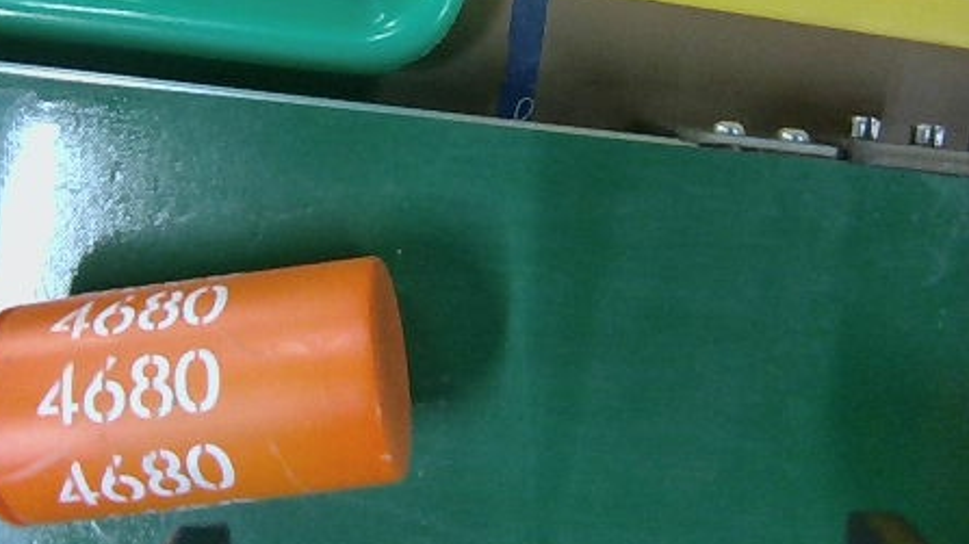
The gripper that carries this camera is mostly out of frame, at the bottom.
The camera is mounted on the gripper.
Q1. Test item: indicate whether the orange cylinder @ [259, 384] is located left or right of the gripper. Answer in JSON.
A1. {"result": "left"}

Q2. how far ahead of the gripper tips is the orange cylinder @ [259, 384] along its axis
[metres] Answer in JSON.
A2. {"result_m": 0.034}

